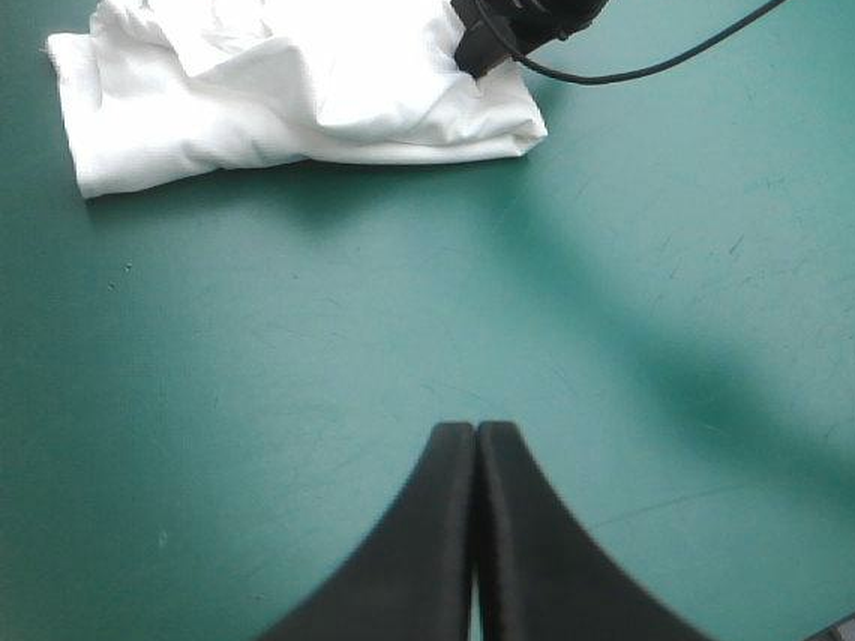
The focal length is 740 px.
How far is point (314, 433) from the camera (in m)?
0.39
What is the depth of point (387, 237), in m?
0.45
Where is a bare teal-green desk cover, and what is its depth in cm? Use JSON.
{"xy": [705, 293], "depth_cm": 48.1}
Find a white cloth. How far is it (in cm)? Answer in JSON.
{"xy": [294, 60], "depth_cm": 40.1}
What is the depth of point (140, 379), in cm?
38.3
